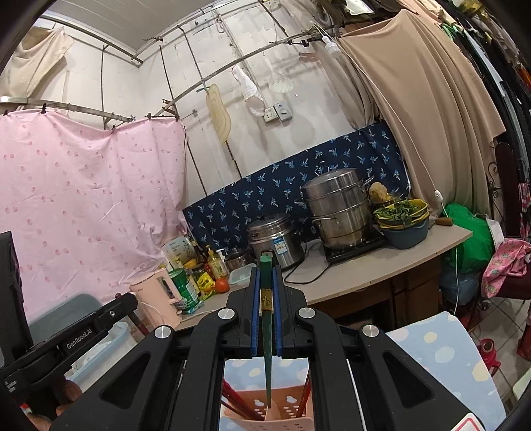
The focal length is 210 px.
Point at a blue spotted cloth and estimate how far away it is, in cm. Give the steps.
Pixel: (218, 219)
Endpoints: (282, 160), (315, 237)
Span in pixels = √((315 - 282)² + (237 - 160)²) = 84 px
Physical span ≈ 52.0 cm
Distance = focal length · physical span / span in pixels = 210 · 52.0 / 84 = 130.0 cm
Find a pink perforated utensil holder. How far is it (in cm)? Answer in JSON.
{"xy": [282, 397], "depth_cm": 24.4}
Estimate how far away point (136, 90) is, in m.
1.234
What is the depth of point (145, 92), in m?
1.314
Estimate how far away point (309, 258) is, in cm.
103.5
